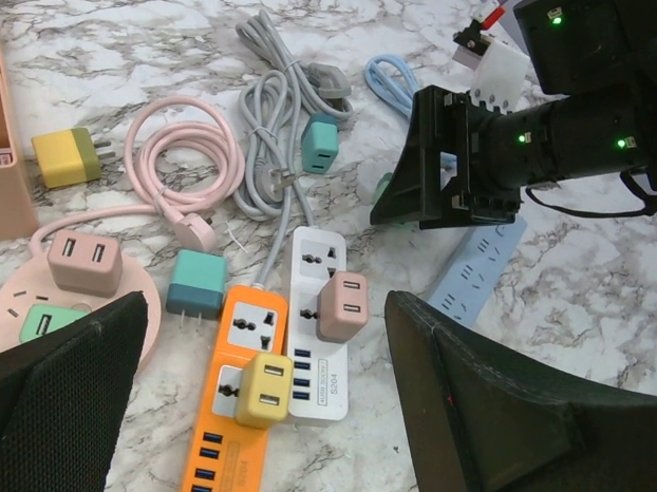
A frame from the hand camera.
If an editor dragged the two together until they overlapped, respecting occlusion by depth, which of the plug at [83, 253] or the blue power strip at [460, 294] would get covered? Format: JSON -> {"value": "the blue power strip"}
Which direction, right or left, would the white power strip at [319, 397] need to go to end up on the other side of the plug as seen by the camera? Format: JSON -> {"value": "left"}
Is the teal cube charger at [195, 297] most distant from the right or left edge of the photo? Format: JSON -> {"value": "right"}
If depth is the z coordinate along the optical axis, pointing away from the lens, is the depth of the plug lower than that of the blue power strip at [460, 294]? Format: JSON -> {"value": "yes"}
If the image is split into two equal columns numbered 0 and 1 from the left, which holds the plug, column 0 or column 1? Format: JSON -> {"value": "column 0"}
If someone blew on the teal cube charger from the side facing the middle of the photo, which way would it drift in the image, left or right? Format: JSON -> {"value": "left"}
